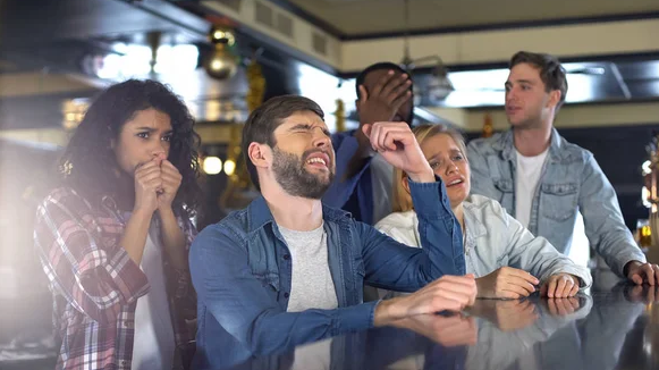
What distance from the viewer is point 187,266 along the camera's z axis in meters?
2.28

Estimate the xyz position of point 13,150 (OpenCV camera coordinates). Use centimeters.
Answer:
(-542, -59, 1496)

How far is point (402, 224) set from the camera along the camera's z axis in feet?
7.70

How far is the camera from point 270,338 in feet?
5.25

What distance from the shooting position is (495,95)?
1219 cm

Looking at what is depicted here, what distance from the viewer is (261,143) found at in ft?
6.42

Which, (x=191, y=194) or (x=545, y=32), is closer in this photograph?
(x=191, y=194)

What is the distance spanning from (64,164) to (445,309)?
1.25m

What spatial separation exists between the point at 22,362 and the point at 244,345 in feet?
14.3

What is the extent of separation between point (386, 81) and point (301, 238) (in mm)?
940

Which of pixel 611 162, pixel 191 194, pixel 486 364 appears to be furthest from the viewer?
pixel 611 162

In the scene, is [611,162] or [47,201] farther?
[611,162]

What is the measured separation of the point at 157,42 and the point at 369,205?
19.2ft

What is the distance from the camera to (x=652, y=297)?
1887mm

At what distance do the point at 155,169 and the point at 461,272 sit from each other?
819mm

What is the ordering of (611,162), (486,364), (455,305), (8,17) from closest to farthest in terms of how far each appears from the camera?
1. (486,364)
2. (455,305)
3. (8,17)
4. (611,162)

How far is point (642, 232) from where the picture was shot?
11.0ft

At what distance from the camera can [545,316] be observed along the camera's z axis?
4.64 ft

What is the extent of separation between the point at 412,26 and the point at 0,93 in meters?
6.04

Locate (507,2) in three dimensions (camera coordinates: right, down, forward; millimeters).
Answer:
(1771, -1810, 8677)

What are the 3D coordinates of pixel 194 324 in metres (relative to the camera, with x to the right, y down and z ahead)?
(-0.35, 0.36, 2.28)

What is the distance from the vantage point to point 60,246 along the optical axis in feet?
6.65

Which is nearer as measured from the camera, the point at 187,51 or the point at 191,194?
the point at 191,194
